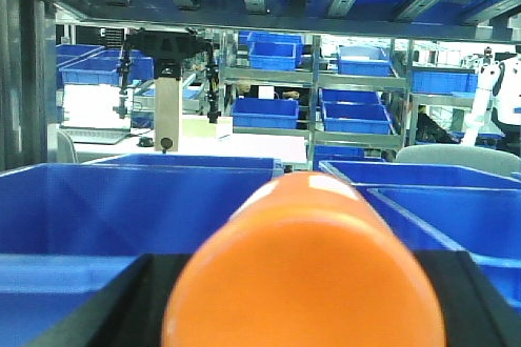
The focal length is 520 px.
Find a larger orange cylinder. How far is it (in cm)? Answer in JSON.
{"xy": [303, 310], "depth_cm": 8.1}
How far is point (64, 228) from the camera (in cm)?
73.3
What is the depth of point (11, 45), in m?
0.937
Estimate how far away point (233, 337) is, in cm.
8.2
